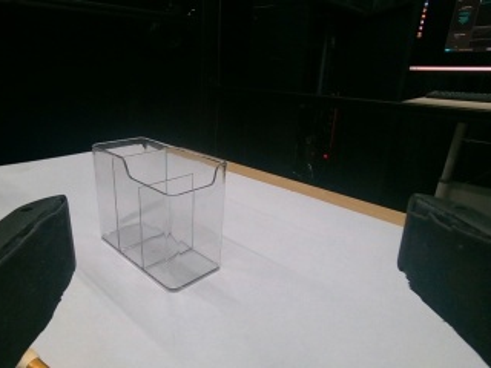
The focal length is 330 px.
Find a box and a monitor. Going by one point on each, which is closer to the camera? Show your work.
Box: pixel (160, 210), depth ≈ 25.4 cm
Monitor: pixel (490, 23), depth ≈ 112.7 cm
Comparison: 25.4 < 112.7
Answer: box
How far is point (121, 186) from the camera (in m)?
0.29
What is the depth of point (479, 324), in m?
0.07
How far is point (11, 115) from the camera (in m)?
1.01
